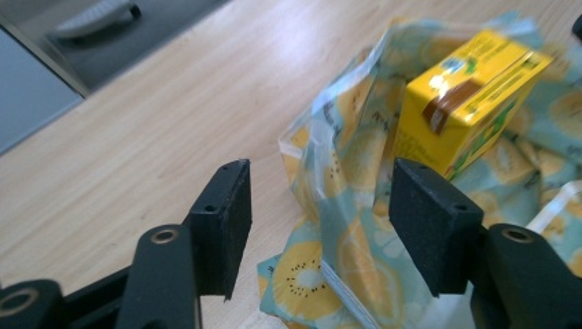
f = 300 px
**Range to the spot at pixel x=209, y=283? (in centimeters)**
7.5cm.

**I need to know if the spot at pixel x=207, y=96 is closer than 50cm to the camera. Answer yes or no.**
Yes.

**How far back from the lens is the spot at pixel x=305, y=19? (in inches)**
15.0in.

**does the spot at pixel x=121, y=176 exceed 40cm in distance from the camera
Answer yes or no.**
No.

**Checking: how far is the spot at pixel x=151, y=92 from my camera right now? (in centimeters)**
36.6cm.

